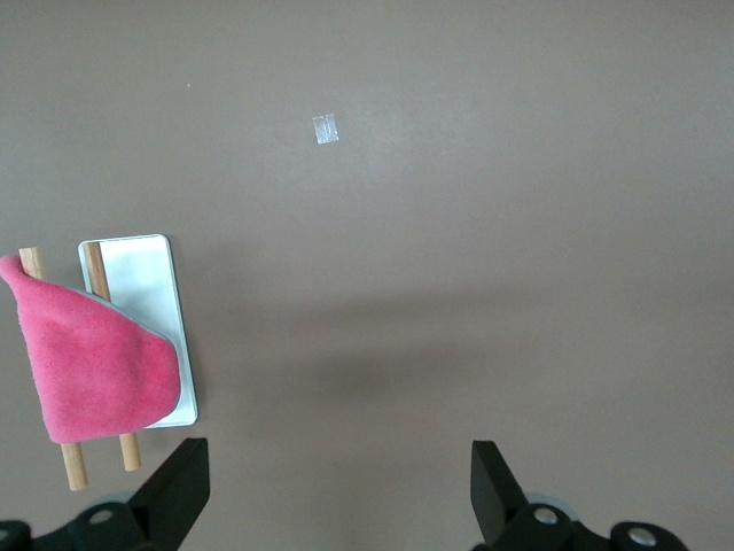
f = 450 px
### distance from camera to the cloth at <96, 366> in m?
0.421 meters

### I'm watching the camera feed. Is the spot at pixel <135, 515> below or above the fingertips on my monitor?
Below

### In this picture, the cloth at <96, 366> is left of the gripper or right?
Left

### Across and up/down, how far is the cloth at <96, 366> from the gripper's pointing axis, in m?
0.251 meters left, then 0.043 meters down

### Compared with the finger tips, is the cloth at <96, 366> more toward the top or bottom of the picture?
Top

